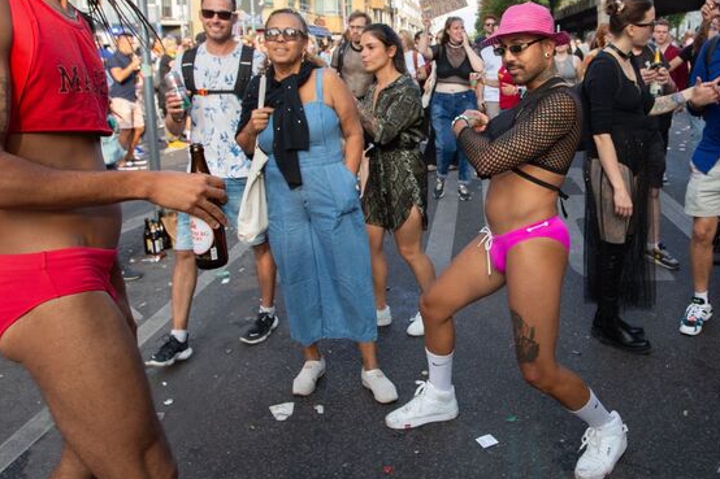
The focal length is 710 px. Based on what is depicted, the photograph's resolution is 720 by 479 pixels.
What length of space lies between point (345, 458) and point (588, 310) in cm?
228

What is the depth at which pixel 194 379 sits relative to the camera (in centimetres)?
432

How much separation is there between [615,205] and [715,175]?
111 centimetres

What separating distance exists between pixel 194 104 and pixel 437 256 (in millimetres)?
2591

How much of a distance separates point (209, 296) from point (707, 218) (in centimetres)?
371

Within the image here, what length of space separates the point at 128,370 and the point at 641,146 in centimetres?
379

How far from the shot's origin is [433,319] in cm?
328

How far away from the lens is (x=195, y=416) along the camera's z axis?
390 cm

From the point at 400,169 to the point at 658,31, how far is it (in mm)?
7326

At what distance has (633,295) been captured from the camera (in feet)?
14.0

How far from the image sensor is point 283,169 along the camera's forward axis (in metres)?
3.81

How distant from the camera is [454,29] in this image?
27.5 feet

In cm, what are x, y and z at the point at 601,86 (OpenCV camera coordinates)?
(149, -94, 413)

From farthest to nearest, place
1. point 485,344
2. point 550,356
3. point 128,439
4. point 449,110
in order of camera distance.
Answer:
point 449,110 > point 485,344 > point 550,356 > point 128,439

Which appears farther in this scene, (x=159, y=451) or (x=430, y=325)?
(x=430, y=325)

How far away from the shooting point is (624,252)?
415 centimetres

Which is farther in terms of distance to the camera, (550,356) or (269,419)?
(269,419)

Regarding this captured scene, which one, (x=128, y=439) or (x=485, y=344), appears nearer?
(x=128, y=439)

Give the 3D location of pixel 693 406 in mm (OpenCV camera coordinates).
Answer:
(1705, 857, 3495)

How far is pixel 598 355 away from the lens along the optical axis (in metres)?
4.19

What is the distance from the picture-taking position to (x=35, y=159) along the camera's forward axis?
1812 mm

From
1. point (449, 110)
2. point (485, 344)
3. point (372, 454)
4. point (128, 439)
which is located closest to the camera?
point (128, 439)

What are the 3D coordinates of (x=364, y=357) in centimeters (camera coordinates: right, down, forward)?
(5, 63, 395)
